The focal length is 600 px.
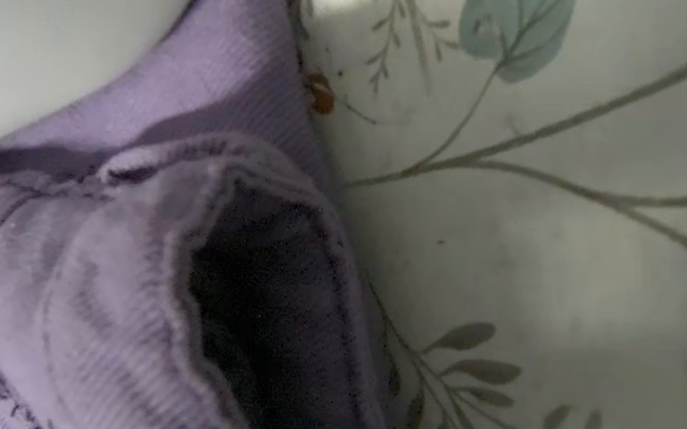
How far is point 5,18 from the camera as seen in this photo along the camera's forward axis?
3.39 inches

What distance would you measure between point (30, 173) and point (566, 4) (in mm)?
113

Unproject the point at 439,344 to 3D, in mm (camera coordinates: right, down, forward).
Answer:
(18, 22, 108)

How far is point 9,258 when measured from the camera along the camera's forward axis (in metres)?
0.115

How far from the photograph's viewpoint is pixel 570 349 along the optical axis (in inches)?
3.71

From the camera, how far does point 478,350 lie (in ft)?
0.340

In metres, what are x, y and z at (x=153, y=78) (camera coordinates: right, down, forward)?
(-0.037, -0.025, 0.121)

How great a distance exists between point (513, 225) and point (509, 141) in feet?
0.042

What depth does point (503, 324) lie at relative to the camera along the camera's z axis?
100 mm

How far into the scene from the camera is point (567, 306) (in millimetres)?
94

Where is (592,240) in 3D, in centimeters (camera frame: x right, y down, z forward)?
(3.8, 0.4, 9.0)

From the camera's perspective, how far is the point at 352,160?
11.4 centimetres

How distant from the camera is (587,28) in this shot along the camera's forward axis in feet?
0.285

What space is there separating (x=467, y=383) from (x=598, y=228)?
1.37 inches

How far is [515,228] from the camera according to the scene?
97mm

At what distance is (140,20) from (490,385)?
0.084 m

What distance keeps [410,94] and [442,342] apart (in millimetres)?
42
